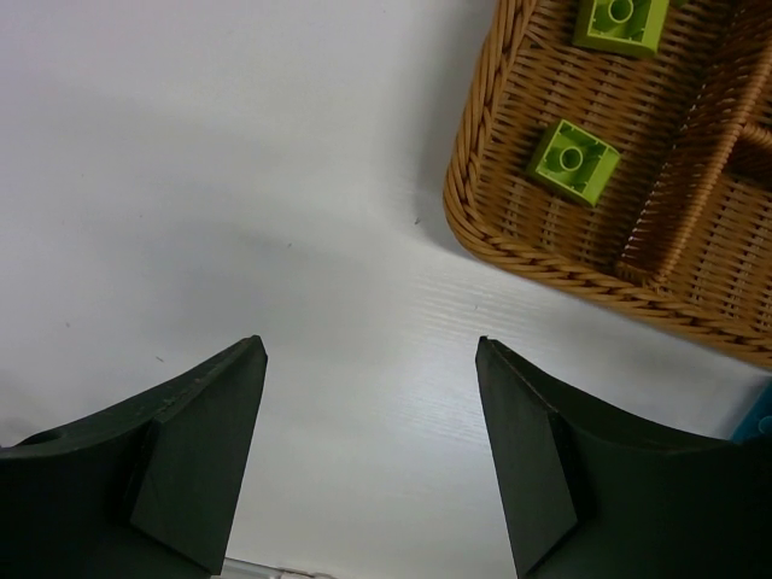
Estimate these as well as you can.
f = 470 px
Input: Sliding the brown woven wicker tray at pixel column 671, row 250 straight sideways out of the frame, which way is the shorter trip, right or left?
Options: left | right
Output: right
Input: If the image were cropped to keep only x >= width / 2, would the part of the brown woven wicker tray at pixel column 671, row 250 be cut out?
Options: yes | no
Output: no
